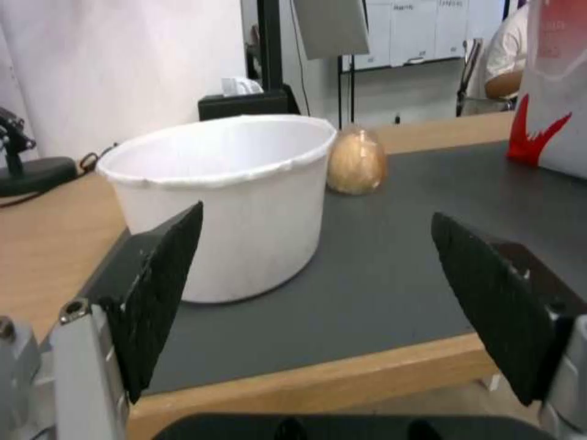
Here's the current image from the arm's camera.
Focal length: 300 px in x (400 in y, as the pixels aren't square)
From the camera, how far is the knotted bag at <356, 167> in mm? Answer: 431
Does the camera see pixel <18, 398> at a greater distance than the bowl at <226, 201>? Answer: no
How far into the scene is pixel <144, 104>, counting from the camera in mm? Answer: 772
How far is the bowl at <226, 201> to the knotted bag at <356, 167> in mm? Answer: 251
